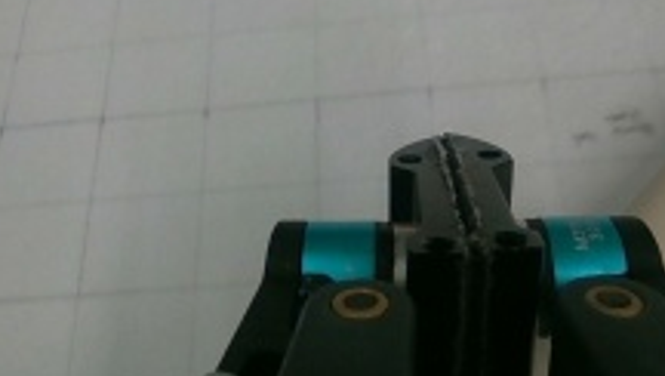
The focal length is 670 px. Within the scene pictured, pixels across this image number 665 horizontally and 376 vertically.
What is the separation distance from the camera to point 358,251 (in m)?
0.076

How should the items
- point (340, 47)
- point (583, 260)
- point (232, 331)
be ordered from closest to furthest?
point (583, 260)
point (232, 331)
point (340, 47)

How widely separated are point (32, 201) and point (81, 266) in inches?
0.77

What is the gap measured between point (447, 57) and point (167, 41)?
64mm

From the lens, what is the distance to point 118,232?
0.137 m

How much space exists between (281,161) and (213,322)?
34 mm

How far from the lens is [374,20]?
0.149 m

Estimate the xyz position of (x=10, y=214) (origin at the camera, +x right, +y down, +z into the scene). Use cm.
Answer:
(-6.6, 0.5, 14.3)

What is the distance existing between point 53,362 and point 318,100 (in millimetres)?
72

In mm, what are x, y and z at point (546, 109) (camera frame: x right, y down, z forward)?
(44, -16, 134)

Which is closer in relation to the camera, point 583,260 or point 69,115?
point 583,260

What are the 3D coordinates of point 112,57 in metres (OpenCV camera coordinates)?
(-0.050, -0.030, 0.155)

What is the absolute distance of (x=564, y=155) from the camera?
129 mm

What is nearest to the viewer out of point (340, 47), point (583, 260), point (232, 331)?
point (583, 260)

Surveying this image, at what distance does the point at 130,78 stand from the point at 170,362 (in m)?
0.064

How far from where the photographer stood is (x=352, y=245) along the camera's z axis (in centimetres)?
7.6

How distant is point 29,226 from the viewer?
0.141m

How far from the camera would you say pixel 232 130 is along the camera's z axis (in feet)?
0.468

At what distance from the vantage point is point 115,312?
131mm

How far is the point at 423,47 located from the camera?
0.471 ft

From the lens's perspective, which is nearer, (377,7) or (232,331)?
(232,331)

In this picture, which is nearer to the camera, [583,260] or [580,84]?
[583,260]
